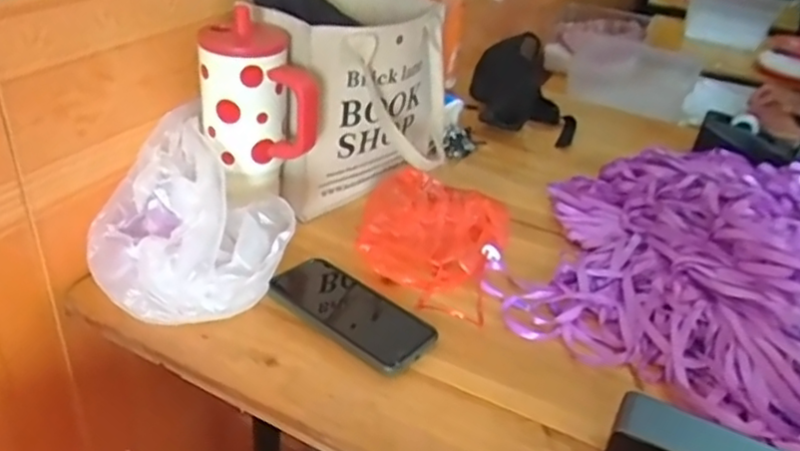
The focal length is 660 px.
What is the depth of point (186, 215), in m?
0.565
